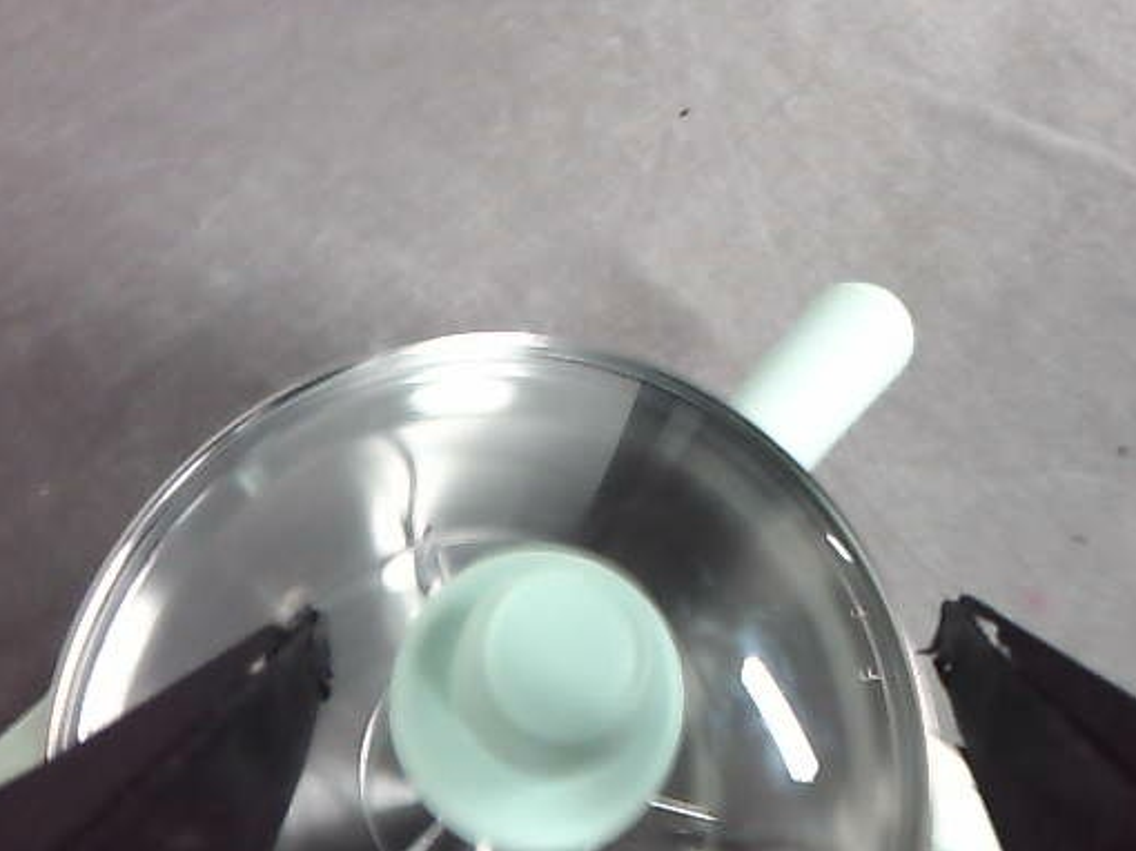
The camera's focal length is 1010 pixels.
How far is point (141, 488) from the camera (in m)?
0.33
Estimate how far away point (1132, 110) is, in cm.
54.2
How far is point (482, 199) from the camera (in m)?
0.42
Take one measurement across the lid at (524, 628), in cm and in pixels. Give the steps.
Actual size: about 15.3 cm
Endpoints: (74, 628), (894, 628)
Apparent size = 894 - 74 = 820 px
